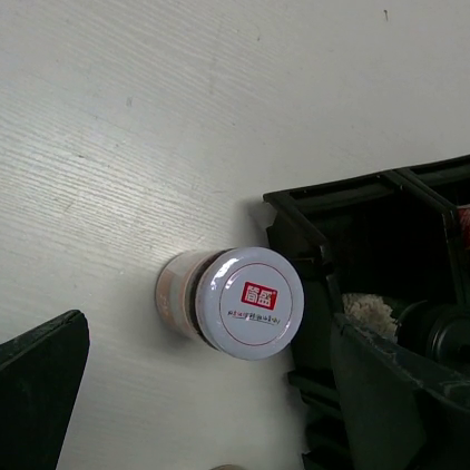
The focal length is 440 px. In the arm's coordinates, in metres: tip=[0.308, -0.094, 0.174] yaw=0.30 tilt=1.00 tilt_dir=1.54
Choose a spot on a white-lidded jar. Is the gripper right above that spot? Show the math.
White-lidded jar: pixel (235, 300)
Where the gripper would land: (109, 304)
Gap right in the picture ≈ 0.044 m
Gap up in the picture ≈ 0.005 m
Picture right, in the arm's axes = (cos(yaw), sin(yaw)) = (cos(0.30), sin(0.30)) = (0.955, 0.296)
Picture up, in the arm's axes = (-sin(yaw), cos(yaw)) = (-0.296, 0.955)
Move = gap right × picture right + gap up × picture up = 0.044 × (0.955, 0.296) + 0.005 × (-0.296, 0.955) = (0.041, 0.018) m
New position = tip + move = (0.308, -0.094) + (0.041, 0.018) = (0.349, -0.076) m
Distance to move = √(0.041² + 0.018²) = 0.045 m
Lined up (within 0.02 m)? 0.045 ≥ 0.02, so no
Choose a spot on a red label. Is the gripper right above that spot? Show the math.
Red label: pixel (257, 295)
Where the gripper would land: (109, 304)
Gap right in the picture ≈ 0.058 m
Gap up in the picture ≈ 0.007 m
Picture right, in the arm's axes = (cos(yaw), sin(yaw)) = (cos(0.30), sin(0.30)) = (0.955, 0.296)
Picture up, in the arm's axes = (-sin(yaw), cos(yaw)) = (-0.296, 0.955)
Move = gap right × picture right + gap up × picture up = 0.058 × (0.955, 0.296) + 0.007 × (-0.296, 0.955) = (0.053, 0.024) m
New position = tip + move = (0.308, -0.094) + (0.053, 0.024) = (0.361, -0.070) m
Distance to move = √(0.053² + 0.024²) = 0.058 m
Lined up (within 0.02 m)? 0.058 ≥ 0.02, so no
